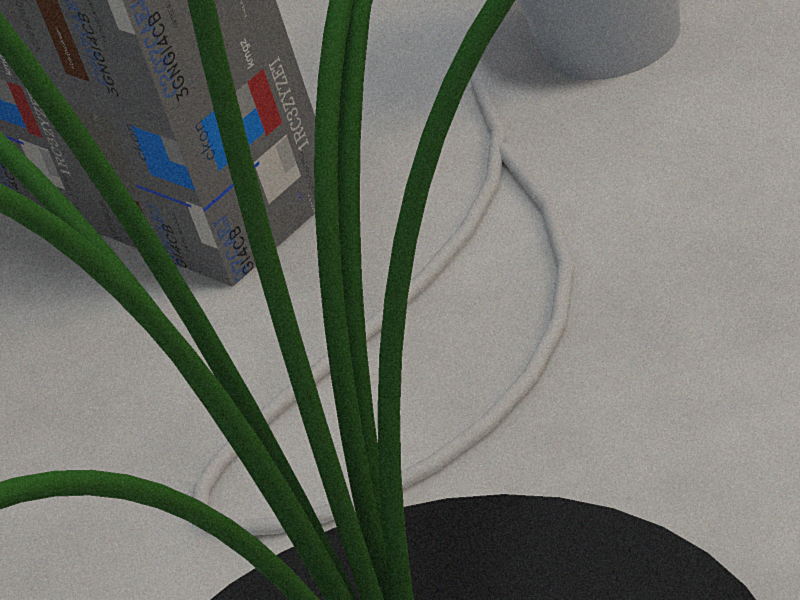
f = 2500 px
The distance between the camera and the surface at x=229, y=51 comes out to 31.9 in.
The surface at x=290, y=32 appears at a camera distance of 37.7 in.
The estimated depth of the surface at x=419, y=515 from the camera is 21.3 in.
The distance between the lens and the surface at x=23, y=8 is 32.1 in.
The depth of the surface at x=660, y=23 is 34.4 in.
